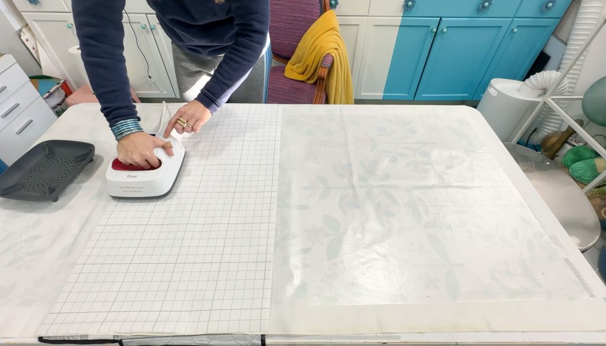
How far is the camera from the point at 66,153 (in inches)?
30.9

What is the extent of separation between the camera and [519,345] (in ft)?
1.68

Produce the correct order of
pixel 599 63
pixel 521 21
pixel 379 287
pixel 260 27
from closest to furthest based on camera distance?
pixel 379 287 → pixel 260 27 → pixel 599 63 → pixel 521 21

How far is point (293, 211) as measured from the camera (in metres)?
0.67

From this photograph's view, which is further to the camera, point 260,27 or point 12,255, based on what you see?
point 260,27

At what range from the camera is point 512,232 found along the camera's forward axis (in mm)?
642

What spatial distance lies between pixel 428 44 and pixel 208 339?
2.17m

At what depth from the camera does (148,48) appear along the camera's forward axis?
6.66 ft

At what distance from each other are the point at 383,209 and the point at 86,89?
2.40 meters

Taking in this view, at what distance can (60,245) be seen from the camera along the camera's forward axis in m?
0.61

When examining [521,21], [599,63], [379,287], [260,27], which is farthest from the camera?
[521,21]

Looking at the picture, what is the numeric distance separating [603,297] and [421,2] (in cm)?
185

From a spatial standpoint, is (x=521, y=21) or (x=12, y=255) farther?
(x=521, y=21)

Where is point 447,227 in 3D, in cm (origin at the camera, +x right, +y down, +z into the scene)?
(33, 12, 65)

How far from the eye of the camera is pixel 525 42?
2.01 m

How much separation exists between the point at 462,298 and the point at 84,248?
76cm

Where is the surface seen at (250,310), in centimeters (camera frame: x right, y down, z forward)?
(-9, 25, 52)

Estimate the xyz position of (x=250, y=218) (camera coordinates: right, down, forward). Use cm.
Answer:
(-12, 10, 65)

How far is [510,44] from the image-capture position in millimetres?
2021

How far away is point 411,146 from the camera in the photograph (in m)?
0.85

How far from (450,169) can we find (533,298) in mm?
343

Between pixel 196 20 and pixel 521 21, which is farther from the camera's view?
pixel 521 21

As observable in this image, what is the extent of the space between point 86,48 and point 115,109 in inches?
5.8
